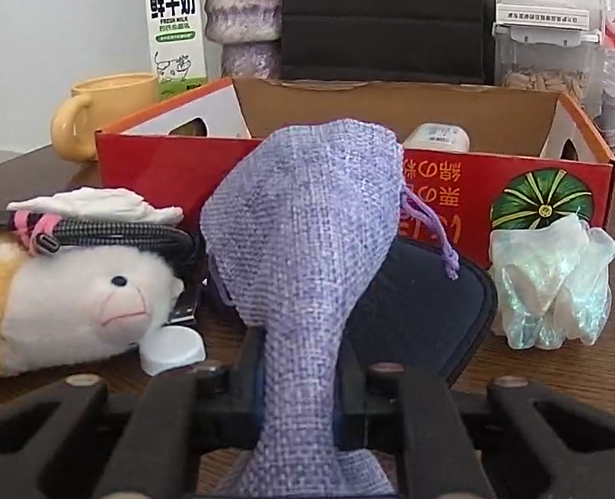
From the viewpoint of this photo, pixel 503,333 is 26.1cm away.
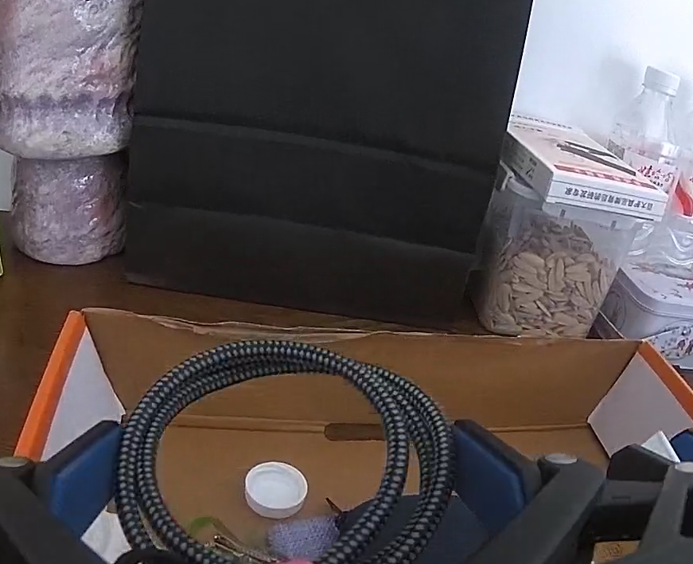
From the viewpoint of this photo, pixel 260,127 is 39.4cm away.
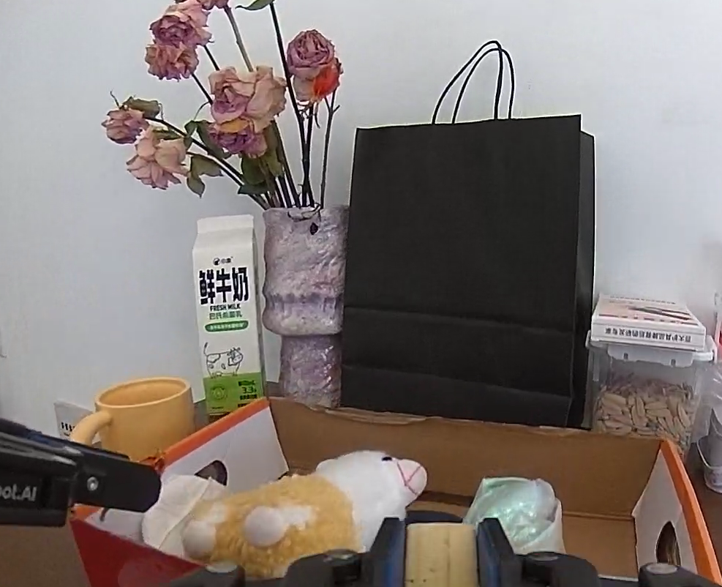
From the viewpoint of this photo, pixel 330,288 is 62.2cm away.
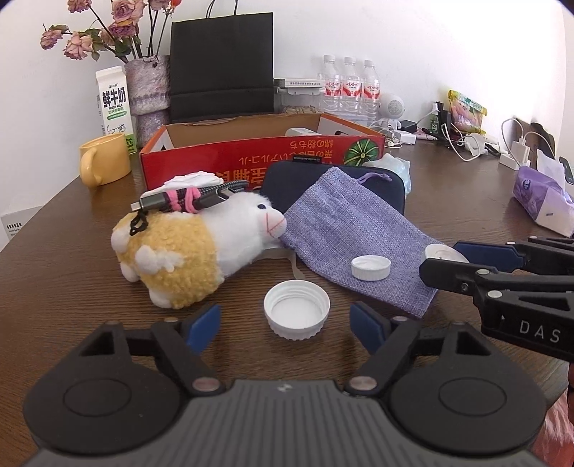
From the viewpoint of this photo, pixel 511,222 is 30.0cm away.
